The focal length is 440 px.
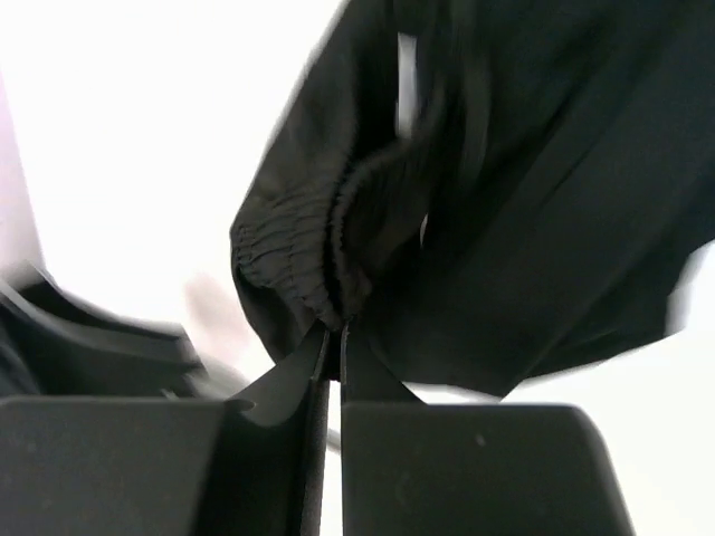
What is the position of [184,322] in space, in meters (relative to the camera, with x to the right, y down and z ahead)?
(-0.186, 0.051, 0.461)

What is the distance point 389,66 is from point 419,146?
0.173 feet

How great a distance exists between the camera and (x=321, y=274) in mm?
161

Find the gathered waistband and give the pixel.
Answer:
(293, 262)

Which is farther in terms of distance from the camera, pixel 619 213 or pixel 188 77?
pixel 188 77

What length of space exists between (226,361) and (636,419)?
35.5 centimetres

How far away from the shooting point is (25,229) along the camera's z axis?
58.4cm

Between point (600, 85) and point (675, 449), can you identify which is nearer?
point (600, 85)

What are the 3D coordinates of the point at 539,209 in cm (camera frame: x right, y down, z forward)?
(9.5, -3.5, 23.0)

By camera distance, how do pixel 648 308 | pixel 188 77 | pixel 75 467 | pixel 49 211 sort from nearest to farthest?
pixel 75 467
pixel 648 308
pixel 188 77
pixel 49 211

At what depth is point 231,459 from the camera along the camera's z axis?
0.038m

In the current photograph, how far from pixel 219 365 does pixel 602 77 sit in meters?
0.406

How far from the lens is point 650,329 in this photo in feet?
0.793

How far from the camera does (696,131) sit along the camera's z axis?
0.195 meters

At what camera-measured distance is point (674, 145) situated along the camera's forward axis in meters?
0.200

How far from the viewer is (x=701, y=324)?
0.233m

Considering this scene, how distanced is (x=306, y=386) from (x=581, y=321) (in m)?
0.211

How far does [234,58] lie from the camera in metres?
0.331
